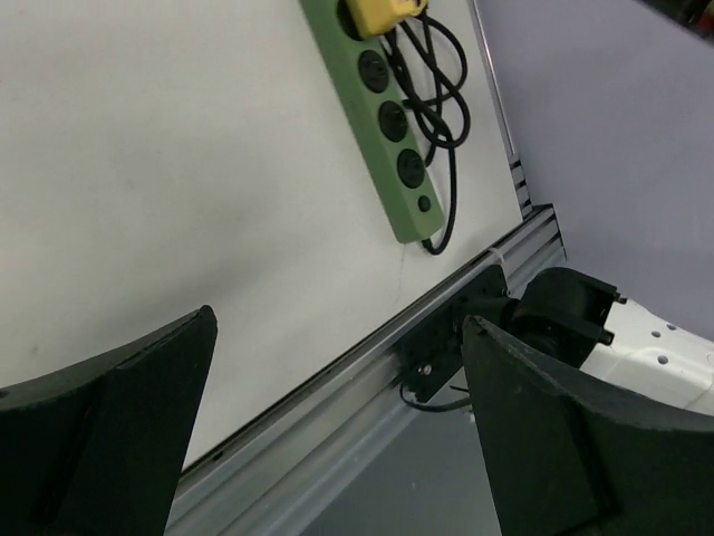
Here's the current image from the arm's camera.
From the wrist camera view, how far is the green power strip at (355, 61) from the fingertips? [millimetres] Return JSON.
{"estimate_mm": 287}

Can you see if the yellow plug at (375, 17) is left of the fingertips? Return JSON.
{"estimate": false}

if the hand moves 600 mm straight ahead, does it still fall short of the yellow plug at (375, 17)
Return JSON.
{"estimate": false}

